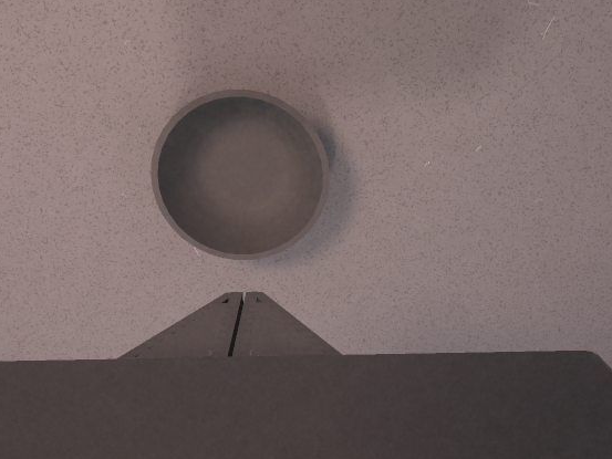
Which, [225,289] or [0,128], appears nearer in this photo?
[0,128]

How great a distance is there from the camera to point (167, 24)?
219 mm

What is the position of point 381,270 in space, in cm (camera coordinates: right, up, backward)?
(4.1, -2.3, -27.5)

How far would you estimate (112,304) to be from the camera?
0.273 meters

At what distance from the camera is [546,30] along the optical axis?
0.756 ft

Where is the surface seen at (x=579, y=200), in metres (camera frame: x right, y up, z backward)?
(0.144, 0.015, -0.266)

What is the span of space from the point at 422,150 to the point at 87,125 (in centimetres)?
16.2

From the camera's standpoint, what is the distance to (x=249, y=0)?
0.218m

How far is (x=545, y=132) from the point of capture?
249mm

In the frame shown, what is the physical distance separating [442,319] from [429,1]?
0.168 meters

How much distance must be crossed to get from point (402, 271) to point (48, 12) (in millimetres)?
211

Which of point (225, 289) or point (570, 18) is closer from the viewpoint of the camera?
point (570, 18)

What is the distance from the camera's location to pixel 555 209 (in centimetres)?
26.7

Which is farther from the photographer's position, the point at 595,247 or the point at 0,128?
the point at 595,247

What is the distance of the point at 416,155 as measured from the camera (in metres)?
0.250

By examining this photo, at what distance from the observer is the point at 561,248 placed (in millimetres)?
276
